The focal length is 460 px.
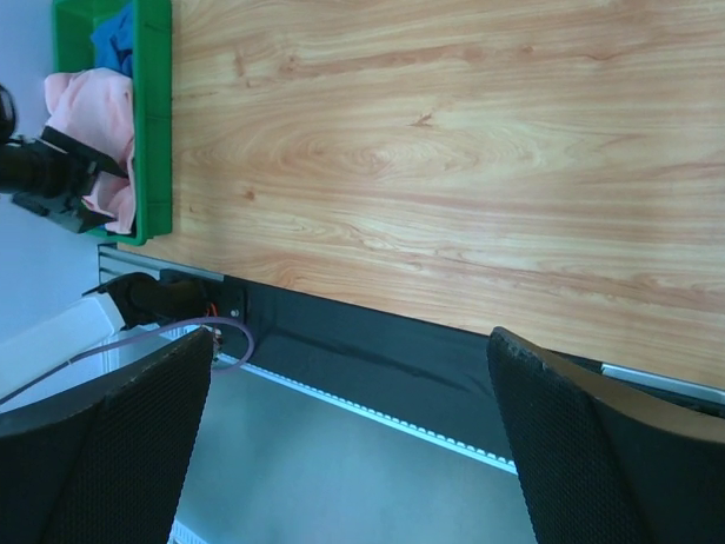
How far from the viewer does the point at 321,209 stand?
542 millimetres

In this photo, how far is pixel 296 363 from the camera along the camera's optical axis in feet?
1.958

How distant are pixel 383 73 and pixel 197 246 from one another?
1.268 ft

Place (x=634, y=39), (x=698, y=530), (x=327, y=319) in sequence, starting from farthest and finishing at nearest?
(x=327, y=319), (x=634, y=39), (x=698, y=530)

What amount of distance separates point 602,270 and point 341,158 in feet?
0.951

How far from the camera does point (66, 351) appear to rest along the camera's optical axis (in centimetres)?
49.6

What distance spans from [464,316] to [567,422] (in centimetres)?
37.0

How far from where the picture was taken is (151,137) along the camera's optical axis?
2.128 ft

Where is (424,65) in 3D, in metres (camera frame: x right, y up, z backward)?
(0.061, 0.203, -0.445)

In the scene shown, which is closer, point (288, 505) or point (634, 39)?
point (634, 39)

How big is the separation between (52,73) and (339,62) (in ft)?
1.818

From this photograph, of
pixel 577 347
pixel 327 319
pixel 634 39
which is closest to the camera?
pixel 634 39

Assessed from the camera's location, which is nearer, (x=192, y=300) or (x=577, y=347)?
(x=577, y=347)

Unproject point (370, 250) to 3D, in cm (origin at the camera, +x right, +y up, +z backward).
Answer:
(0.8, 2.4, -51.3)

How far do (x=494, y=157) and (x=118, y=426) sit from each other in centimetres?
39.8

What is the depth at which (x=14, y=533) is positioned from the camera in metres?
0.065

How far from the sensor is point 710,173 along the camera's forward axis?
1.100 ft

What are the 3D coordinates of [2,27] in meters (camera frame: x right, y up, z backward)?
(-0.550, 0.374, -0.677)

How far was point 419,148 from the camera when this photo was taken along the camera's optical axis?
0.462 m

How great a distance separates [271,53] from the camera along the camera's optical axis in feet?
1.817

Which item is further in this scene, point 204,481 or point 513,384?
point 204,481

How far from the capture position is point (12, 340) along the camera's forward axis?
0.461 m

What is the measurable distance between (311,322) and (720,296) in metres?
0.407
